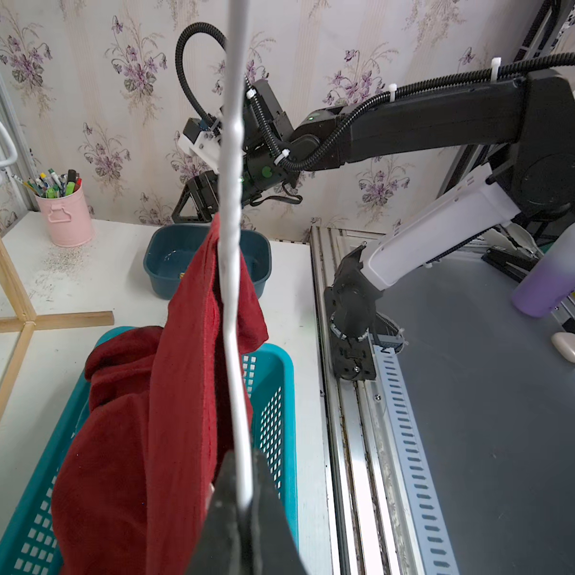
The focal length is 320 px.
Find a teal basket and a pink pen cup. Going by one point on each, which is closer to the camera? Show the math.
Teal basket: at (27, 552), depth: about 29.5 cm
Pink pen cup: at (65, 212), depth: about 66.5 cm
Compare the depths: 29.5 < 66.5
Closer: teal basket
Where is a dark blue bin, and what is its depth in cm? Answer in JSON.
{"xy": [177, 240], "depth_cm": 70.9}
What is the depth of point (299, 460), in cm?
45.0
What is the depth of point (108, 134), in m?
0.743
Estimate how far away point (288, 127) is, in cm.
43.6
